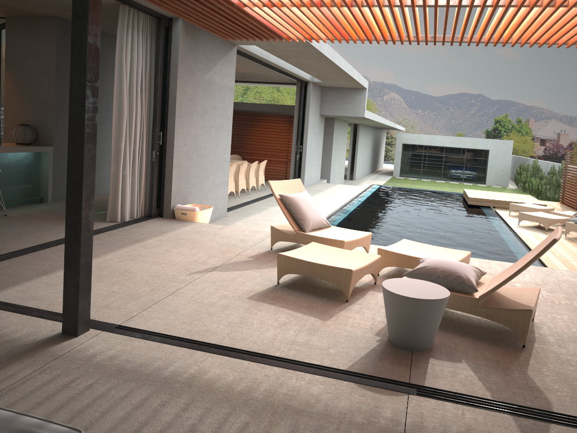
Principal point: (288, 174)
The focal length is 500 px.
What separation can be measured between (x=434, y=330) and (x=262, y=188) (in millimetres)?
11217

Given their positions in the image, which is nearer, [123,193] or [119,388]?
[119,388]

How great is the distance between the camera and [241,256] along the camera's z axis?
559 cm

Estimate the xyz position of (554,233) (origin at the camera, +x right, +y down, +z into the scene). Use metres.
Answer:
(2.13, 0.47, 4.00)

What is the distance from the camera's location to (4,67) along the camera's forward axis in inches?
344

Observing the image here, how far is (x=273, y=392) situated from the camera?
272 cm

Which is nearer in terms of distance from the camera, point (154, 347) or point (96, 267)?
point (154, 347)

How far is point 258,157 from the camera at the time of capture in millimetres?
20544

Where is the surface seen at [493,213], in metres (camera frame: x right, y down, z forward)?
(5.26, 1.01, 12.76)

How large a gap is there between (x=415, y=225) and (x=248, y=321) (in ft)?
23.2

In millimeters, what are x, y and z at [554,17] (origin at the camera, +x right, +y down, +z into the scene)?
(2831, -1671, 5306)

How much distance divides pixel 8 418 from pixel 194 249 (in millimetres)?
4108

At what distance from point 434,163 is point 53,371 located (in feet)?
98.7

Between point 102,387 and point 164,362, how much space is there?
409mm

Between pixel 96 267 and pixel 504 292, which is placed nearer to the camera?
pixel 504 292

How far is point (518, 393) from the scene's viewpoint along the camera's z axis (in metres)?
2.94

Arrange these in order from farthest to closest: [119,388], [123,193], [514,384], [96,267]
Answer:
[123,193] > [96,267] > [514,384] > [119,388]

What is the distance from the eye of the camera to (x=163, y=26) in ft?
23.7

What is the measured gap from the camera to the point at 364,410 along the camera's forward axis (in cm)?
260

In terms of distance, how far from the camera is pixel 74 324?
3.23 meters

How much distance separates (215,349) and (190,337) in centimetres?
29

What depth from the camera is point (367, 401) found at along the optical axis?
2695 millimetres

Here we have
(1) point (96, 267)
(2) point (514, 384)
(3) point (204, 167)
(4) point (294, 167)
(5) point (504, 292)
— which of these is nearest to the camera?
(2) point (514, 384)
